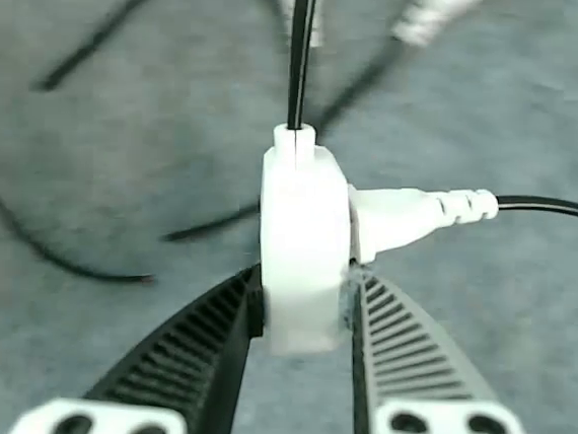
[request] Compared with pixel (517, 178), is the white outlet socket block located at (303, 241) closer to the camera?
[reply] yep
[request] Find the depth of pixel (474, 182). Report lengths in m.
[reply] 0.189 m
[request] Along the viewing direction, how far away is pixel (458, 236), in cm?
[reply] 19.3 cm
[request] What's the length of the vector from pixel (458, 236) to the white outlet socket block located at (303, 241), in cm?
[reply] 10.2 cm
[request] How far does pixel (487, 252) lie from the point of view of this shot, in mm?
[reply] 190 mm
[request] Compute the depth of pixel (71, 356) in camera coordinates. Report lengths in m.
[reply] 0.249 m
